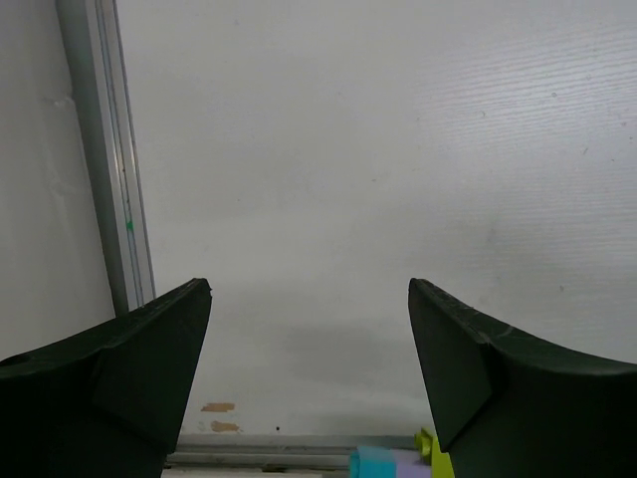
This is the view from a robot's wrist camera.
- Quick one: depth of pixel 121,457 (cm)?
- 8.6 centimetres or so.
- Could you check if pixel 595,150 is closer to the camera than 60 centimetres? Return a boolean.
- true
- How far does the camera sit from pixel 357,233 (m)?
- Somewhere near 0.306 metres.
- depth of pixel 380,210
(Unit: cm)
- Depth: 30.1 centimetres.
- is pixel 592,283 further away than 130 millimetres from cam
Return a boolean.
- true
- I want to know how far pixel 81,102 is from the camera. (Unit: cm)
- Approximately 37.2 centimetres.
